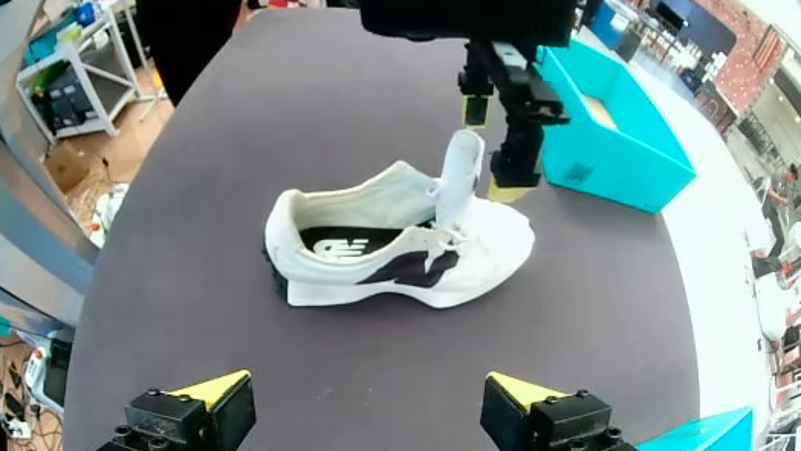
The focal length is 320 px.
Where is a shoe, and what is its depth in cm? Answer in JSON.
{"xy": [393, 245], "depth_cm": 26.0}
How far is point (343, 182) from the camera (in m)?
0.41
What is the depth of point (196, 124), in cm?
44.2
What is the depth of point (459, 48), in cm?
62.1
